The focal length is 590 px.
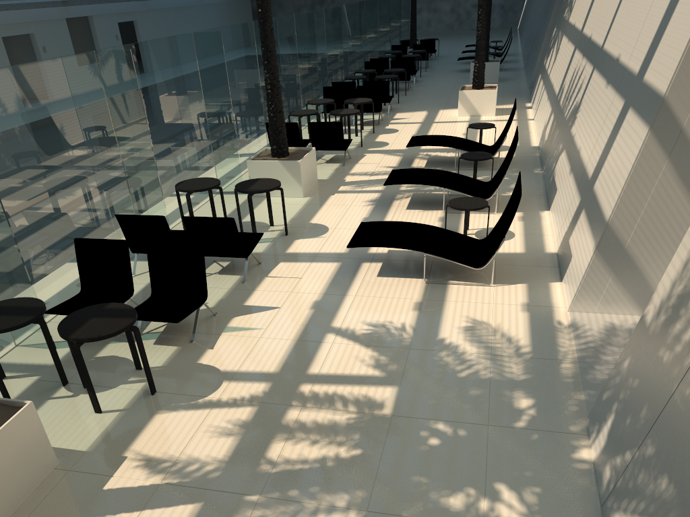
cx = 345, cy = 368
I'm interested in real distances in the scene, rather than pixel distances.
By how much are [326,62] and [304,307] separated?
1318 centimetres

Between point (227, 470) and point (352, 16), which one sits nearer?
point (227, 470)

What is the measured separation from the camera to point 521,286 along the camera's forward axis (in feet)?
23.4

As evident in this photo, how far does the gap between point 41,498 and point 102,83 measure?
566 centimetres

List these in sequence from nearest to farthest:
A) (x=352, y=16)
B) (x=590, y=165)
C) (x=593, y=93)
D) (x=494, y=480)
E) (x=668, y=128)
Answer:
(x=494, y=480) → (x=668, y=128) → (x=590, y=165) → (x=593, y=93) → (x=352, y=16)

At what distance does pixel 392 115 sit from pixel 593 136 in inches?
397

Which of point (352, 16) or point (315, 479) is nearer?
point (315, 479)

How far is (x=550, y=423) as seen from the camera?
4956 mm

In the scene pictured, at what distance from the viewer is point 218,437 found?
16.5 ft

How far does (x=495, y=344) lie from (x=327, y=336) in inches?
69.6

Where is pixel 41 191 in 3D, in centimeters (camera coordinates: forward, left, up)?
(671, 347, 202)

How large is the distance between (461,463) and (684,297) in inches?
75.9

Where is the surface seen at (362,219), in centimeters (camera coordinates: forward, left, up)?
(947, -29, 240)

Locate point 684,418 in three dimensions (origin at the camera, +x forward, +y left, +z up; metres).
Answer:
(3.33, -1.92, -0.29)

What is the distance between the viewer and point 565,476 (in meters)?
4.42

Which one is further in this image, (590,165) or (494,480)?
(590,165)

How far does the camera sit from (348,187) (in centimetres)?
1099

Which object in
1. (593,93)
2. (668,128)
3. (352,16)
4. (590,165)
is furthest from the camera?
(352,16)

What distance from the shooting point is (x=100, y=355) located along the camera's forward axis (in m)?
6.27

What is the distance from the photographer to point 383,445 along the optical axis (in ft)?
15.8

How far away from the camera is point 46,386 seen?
5.83 m

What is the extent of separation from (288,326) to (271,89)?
5.57 metres

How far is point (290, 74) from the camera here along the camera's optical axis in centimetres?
1435
